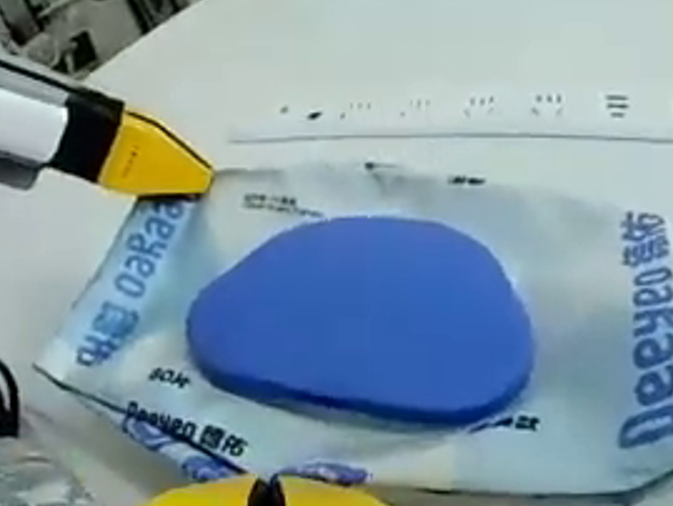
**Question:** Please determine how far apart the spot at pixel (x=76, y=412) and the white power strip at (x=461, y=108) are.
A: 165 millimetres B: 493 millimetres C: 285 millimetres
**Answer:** C

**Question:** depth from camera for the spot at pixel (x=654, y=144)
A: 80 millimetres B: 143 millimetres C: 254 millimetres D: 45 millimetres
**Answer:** C

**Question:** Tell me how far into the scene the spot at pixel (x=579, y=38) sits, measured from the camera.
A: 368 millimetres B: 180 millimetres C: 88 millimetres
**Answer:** A

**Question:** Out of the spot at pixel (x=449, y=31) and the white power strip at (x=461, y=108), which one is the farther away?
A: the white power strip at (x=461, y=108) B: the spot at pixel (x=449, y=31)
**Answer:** B

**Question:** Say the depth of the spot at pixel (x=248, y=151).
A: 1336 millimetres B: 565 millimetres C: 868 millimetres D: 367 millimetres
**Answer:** D

